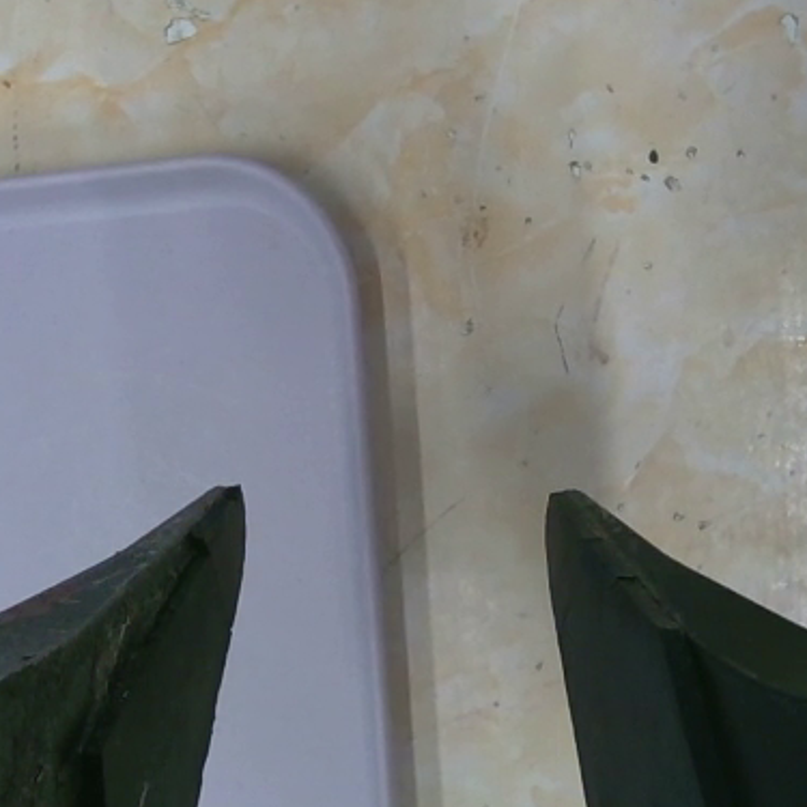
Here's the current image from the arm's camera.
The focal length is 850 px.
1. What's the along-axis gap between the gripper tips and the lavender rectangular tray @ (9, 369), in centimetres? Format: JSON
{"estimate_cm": 6.6}
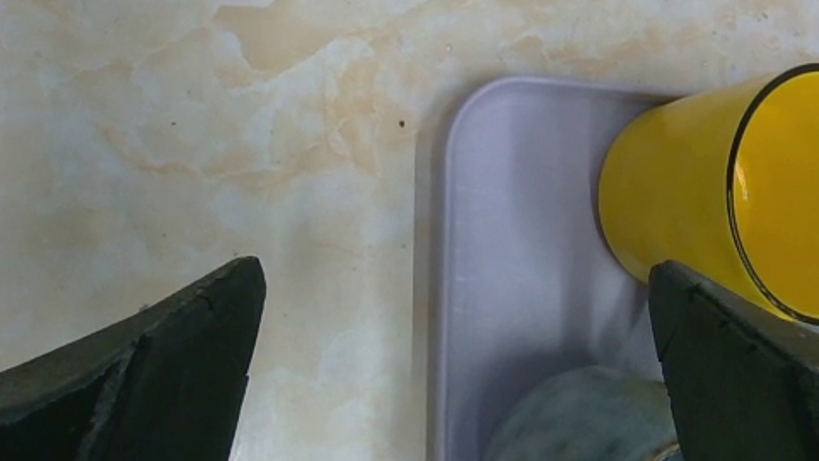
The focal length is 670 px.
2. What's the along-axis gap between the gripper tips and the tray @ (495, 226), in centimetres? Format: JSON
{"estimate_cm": 8.3}
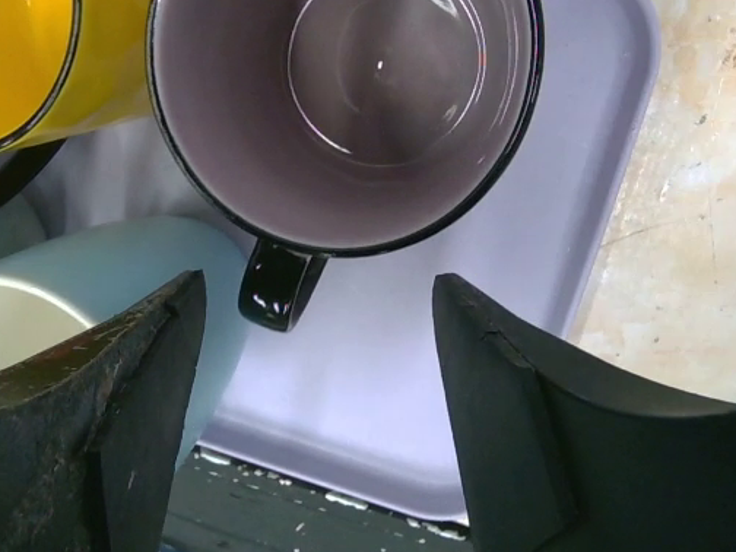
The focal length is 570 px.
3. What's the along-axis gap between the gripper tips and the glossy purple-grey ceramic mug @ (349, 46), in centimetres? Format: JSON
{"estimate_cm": 8.4}
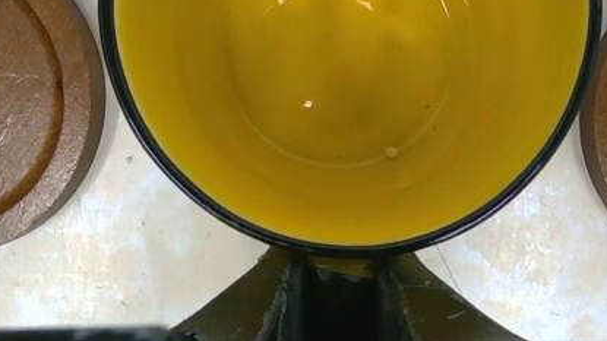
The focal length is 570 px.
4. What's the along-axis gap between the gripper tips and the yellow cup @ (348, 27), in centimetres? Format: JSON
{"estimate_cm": 4.4}
